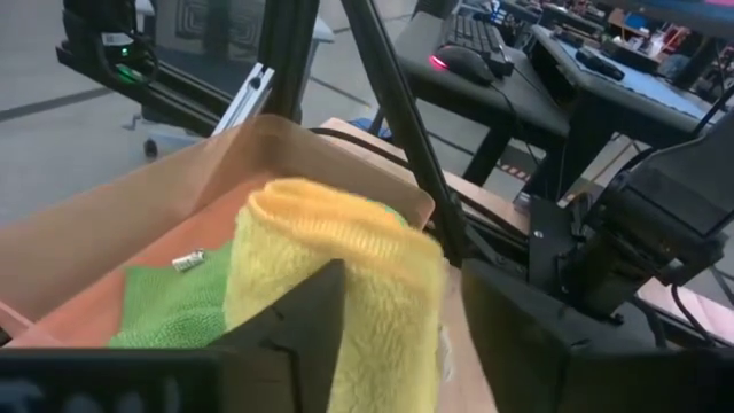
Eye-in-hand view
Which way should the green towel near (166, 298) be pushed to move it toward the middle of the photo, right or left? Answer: Right.
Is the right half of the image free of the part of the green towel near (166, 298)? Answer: Yes.
